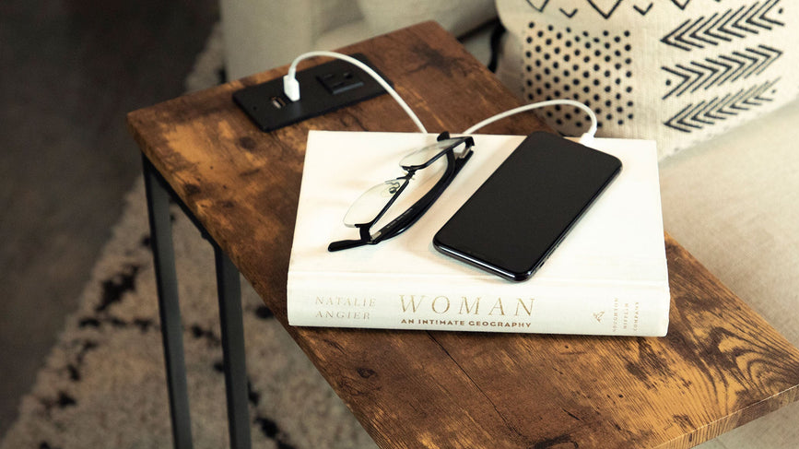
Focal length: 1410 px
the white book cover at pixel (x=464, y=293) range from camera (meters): 0.860
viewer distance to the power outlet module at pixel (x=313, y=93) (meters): 1.060
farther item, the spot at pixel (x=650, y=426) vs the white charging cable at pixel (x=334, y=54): white charging cable at pixel (x=334, y=54)
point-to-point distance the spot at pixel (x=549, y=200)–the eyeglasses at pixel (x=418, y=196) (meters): 0.086
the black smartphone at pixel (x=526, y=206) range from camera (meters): 0.912
